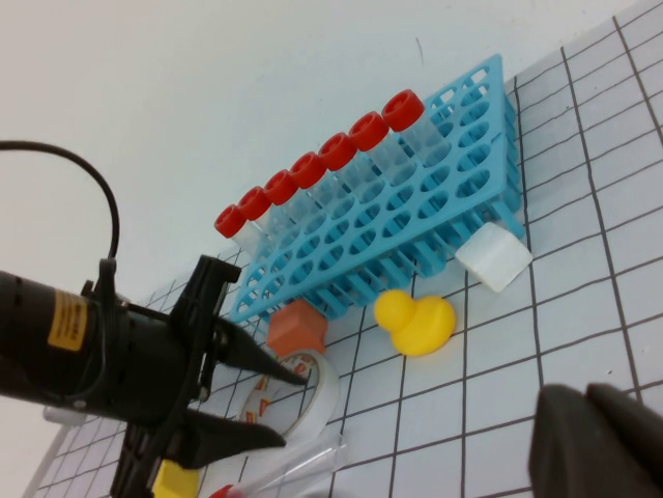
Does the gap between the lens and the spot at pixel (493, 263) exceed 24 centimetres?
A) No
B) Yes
B

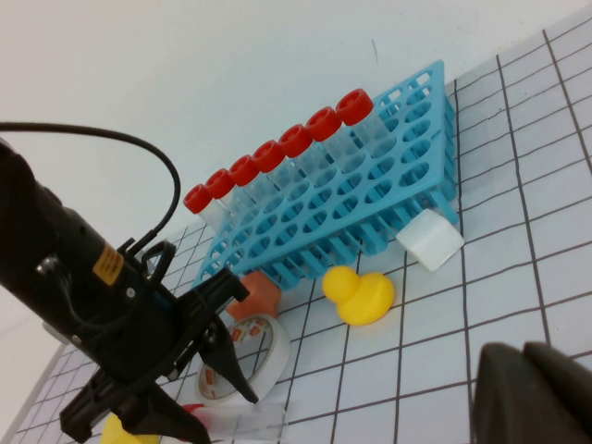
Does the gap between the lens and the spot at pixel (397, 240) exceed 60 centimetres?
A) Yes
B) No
B

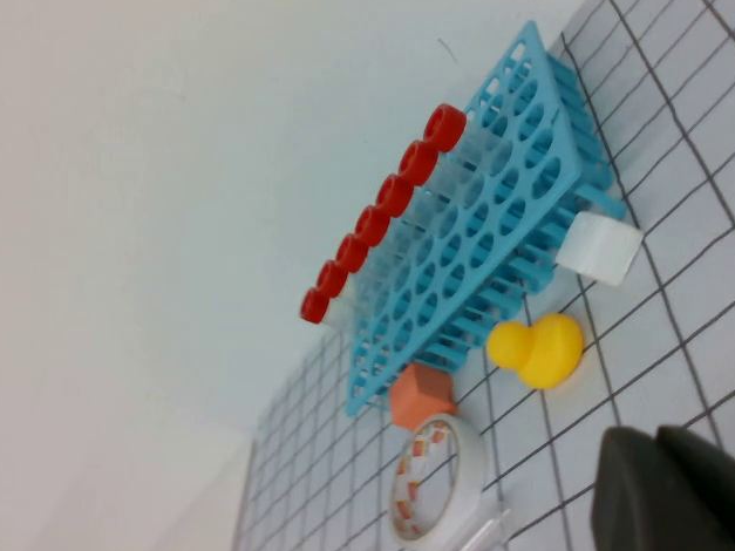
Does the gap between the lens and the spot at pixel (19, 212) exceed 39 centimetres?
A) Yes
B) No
A

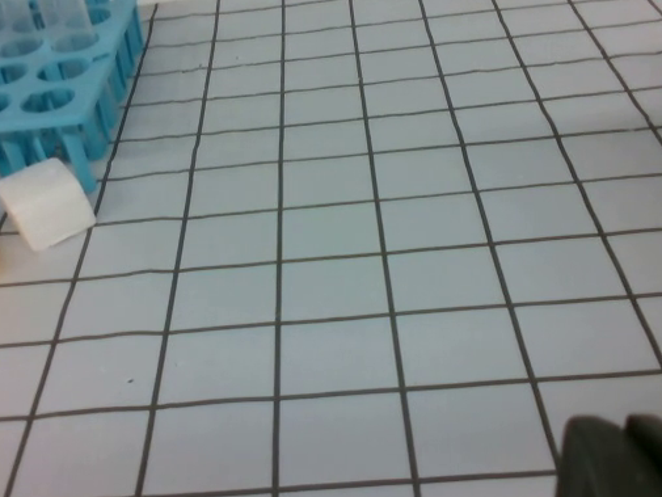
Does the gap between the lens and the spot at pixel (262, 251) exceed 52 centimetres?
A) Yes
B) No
B

